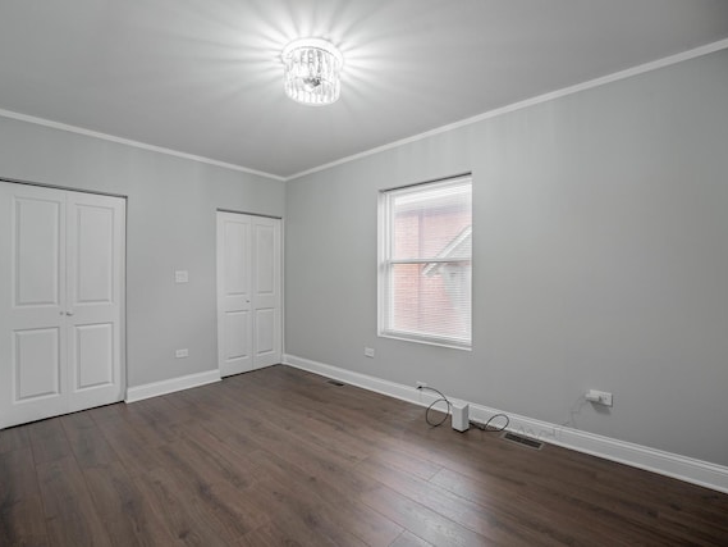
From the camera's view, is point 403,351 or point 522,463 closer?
point 522,463

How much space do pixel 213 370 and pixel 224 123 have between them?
285 centimetres

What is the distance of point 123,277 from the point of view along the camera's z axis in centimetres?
377

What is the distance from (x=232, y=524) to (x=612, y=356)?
265cm

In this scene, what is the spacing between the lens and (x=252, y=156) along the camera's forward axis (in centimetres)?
428

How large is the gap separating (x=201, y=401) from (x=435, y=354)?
248cm

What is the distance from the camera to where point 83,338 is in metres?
3.56

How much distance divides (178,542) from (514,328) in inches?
104

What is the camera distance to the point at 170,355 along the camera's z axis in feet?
13.4

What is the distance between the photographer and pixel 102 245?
365cm

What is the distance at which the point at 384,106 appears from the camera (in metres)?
2.98

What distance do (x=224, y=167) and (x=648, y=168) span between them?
4.33 metres

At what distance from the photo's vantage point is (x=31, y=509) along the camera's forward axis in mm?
2084

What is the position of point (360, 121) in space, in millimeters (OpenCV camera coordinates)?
(-32, -1400, 3252)

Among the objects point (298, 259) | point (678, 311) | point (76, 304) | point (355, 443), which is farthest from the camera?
point (298, 259)

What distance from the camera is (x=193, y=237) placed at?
4.25 metres

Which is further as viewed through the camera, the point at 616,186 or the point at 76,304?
the point at 76,304

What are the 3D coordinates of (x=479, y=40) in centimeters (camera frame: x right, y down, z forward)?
(70, -141, 212)

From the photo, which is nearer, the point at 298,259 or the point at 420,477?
the point at 420,477

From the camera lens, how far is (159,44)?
219cm

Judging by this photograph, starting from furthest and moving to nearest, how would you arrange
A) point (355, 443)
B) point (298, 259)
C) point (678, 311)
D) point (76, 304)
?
point (298, 259) > point (76, 304) > point (355, 443) > point (678, 311)

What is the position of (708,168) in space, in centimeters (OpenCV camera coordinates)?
(214, -65, 214)

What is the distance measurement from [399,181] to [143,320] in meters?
3.13
